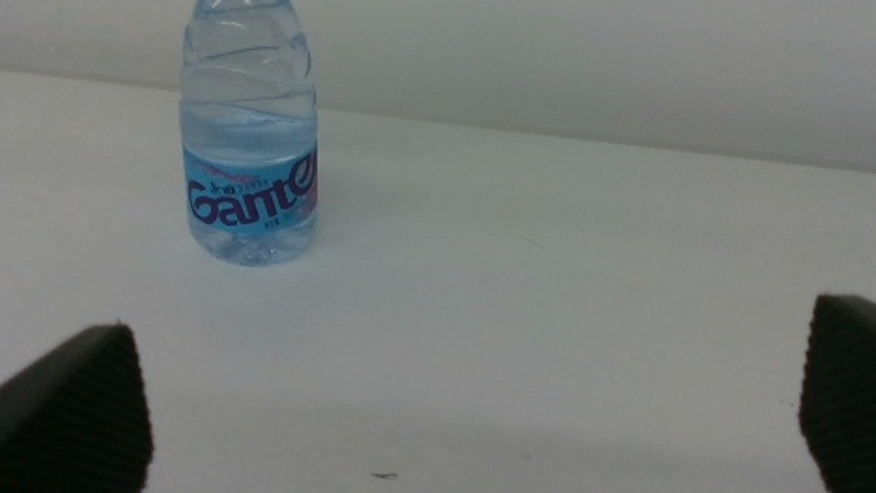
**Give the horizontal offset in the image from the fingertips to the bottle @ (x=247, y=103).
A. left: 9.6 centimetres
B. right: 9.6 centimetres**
A

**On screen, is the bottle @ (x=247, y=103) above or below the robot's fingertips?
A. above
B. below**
A

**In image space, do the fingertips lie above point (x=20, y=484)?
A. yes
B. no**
A

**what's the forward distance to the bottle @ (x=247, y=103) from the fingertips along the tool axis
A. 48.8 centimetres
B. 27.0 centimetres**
B

